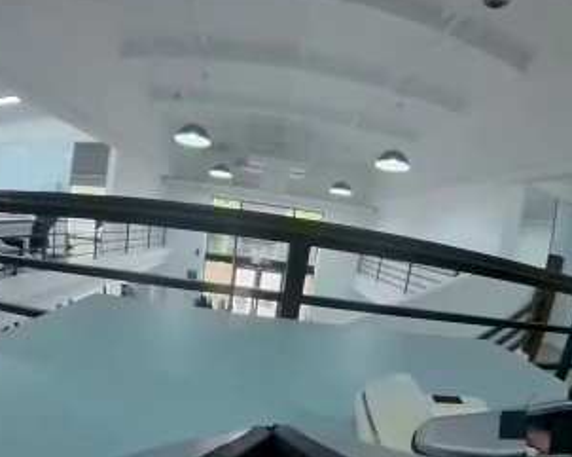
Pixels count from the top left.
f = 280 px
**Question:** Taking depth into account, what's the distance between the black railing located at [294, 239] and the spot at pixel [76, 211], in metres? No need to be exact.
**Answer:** Roughly 0.70 m in a straight line.

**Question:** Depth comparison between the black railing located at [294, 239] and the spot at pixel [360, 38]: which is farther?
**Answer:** I'd go with the spot at pixel [360, 38].

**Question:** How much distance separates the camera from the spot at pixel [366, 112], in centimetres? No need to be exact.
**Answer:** Roughly 528 cm from the viewpoint.

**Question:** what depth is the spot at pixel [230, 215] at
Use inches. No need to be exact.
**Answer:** That's 32 in.

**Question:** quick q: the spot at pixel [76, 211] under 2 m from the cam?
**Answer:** yep

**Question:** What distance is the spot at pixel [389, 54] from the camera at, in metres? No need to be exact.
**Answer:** The camera is 3.79 m from the spot at pixel [389, 54].

